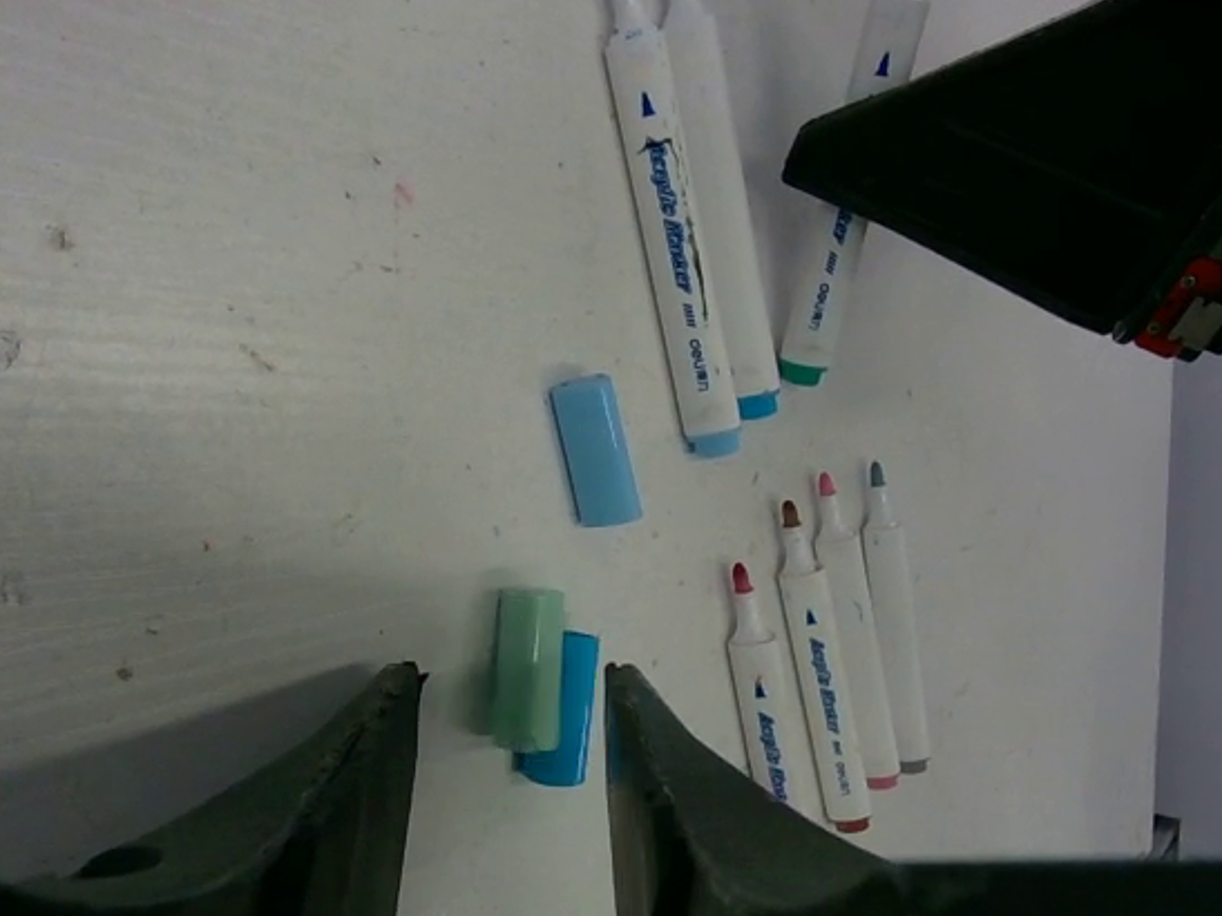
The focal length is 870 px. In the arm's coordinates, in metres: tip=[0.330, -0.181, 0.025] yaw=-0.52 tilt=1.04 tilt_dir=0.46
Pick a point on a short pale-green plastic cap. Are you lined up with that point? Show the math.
Short pale-green plastic cap: at (523, 673)
Going straight down, the gripper lands at: (453, 661)
Error right in the picture: about 0.012 m
Error up in the picture: about -0.003 m
Picture right, in the arm's axes = (cos(yaw), sin(yaw)) = (cos(-0.52), sin(-0.52)) = (0.868, -0.497)
Picture up, in the arm's axes = (-sin(yaw), cos(yaw)) = (0.497, 0.868)
Move = error right * picture right + error up * picture up = 0.012 * (0.868, -0.497) + (-0.003) * (0.497, 0.868) = (0.009, -0.009) m
Goal = tip + move = (0.330, -0.181) + (0.009, -0.009) = (0.339, -0.190) m
Length of the move = sqrt(0.009^2 + (-0.009)^2) = 0.013 m
Lined up (within 0.02 m)? 0.013 < 0.02, so yes
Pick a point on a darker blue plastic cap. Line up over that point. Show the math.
Darker blue plastic cap: at (568, 724)
Going straight down, the gripper lands at: (453, 661)
Error right in the picture: about 0.022 m
Error up in the picture: about -0.014 m
Picture right, in the arm's axes = (cos(yaw), sin(yaw)) = (cos(-0.52), sin(-0.52)) = (0.868, -0.497)
Picture up, in the arm's axes = (-sin(yaw), cos(yaw)) = (0.497, 0.868)
Move = error right * picture right + error up * picture up = 0.022 * (0.868, -0.497) + (-0.014) * (0.497, 0.868) = (0.012, -0.023) m
Goal = tip + move = (0.330, -0.181) + (0.012, -0.023) = (0.342, -0.204) m
Length of the move = sqrt(0.012^2 + (-0.023)^2) = 0.026 m
Already lined up (within 0.02 m)? 0.026 >= 0.02, so no
